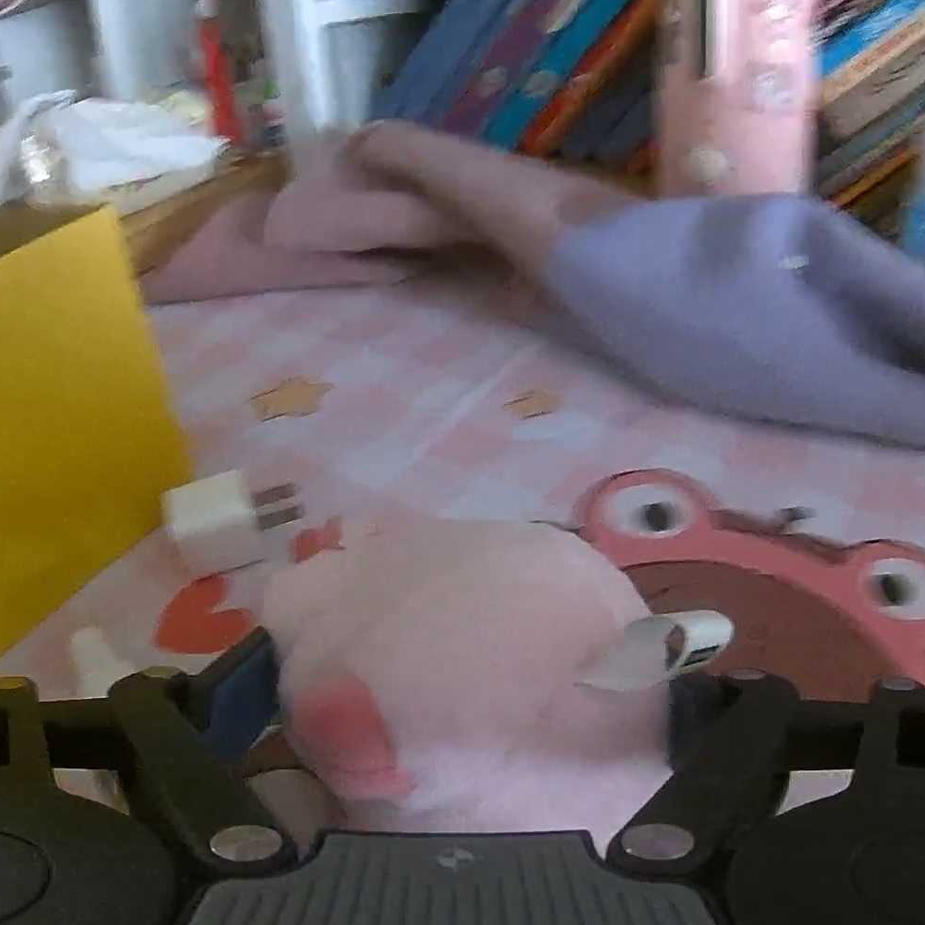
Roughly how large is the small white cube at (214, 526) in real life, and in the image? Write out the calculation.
Physical size ≈ 3.1 cm
Endpoints: (200, 481), (228, 571)
Apparent size = √((228 − 200)² + (571 − 481)²) = 94 px
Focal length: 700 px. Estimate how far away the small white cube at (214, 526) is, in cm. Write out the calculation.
Depth = focal length × physical size / apparent size = 700 × 3.1 / 94 = 23.1 cm
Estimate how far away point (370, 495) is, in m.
0.254
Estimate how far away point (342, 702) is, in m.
0.089
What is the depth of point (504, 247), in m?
0.305
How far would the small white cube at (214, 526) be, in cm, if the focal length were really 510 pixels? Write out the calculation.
Depth = focal length × physical size / apparent size = 510 × 3.1 / 94 = 16.8 cm
